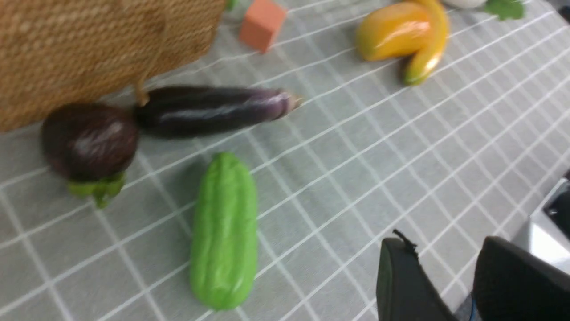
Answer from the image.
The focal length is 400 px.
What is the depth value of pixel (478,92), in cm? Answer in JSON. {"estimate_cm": 55.9}
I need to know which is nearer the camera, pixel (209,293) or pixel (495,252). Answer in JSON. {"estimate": "pixel (495,252)"}
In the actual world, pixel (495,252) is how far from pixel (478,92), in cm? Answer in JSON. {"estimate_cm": 51.2}
